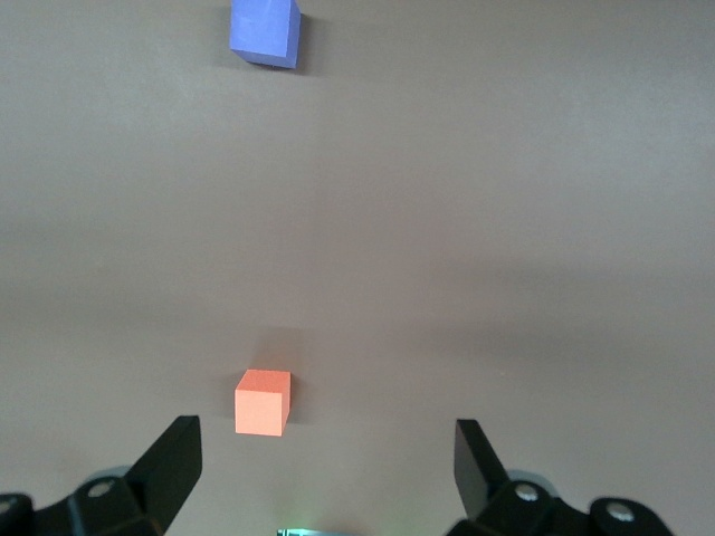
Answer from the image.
Q: Of the gripper's left or right sides in the wrist camera view, which one lacks the orange block at [261, 390]?
A: left
B: right
A: B
Q: If a horizontal line swept up the image from its bottom edge, which would it touch first, the blue block at [264, 25] or the orange block at [261, 390]?
A: the blue block
B: the orange block
A: B
